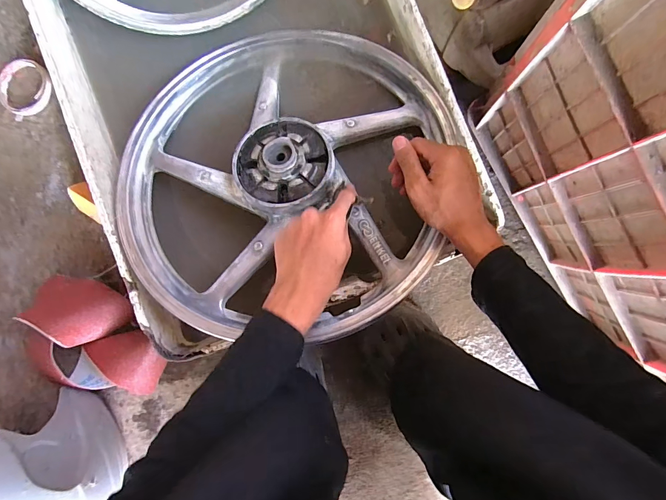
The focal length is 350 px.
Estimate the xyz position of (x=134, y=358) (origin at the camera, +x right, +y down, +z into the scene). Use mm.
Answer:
(-289, 158, 512)

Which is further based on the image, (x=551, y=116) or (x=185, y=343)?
(x=185, y=343)

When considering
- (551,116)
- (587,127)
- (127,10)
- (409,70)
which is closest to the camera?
(587,127)

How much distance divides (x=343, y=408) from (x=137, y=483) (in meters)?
0.329

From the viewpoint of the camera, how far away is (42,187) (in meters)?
0.579

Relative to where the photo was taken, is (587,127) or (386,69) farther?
(386,69)

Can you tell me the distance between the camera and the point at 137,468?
0.947 feet

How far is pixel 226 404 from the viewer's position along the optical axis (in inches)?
11.95

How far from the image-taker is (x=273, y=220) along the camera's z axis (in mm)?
440

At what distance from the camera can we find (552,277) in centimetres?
53.2

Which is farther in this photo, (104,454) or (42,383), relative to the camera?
(42,383)

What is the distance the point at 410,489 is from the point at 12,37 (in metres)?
1.002

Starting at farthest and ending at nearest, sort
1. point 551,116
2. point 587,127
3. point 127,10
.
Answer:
point 127,10
point 551,116
point 587,127

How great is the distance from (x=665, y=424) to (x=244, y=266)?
1.316 feet

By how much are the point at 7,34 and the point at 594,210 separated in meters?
0.932

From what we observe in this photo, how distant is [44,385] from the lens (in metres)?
0.573

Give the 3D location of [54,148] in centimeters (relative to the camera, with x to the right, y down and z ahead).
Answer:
(-46.1, -16.8, 58.2)

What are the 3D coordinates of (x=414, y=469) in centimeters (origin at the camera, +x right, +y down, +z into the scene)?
(12.6, 34.1, 54.6)

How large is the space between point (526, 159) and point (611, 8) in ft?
0.692

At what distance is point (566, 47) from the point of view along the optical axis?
1.072ft

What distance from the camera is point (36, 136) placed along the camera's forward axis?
0.585m

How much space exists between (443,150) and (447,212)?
6.6cm

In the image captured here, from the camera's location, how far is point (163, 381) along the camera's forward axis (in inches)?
21.69
